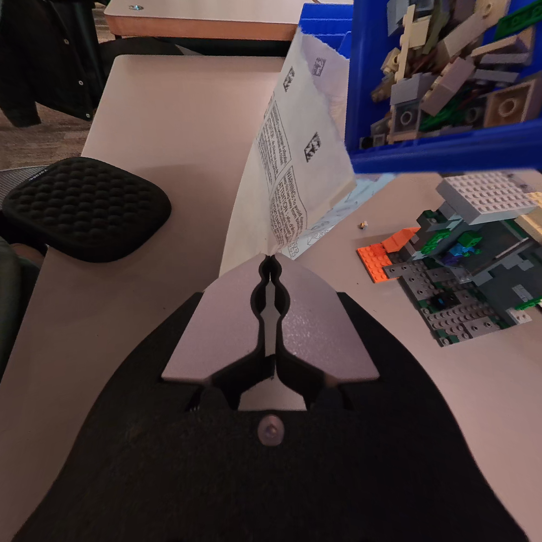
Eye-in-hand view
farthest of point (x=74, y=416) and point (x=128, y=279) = Point (x=128, y=279)
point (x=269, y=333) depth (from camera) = 8.6 in
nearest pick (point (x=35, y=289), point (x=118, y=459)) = Point (x=118, y=459)
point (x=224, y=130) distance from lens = 15.9 in
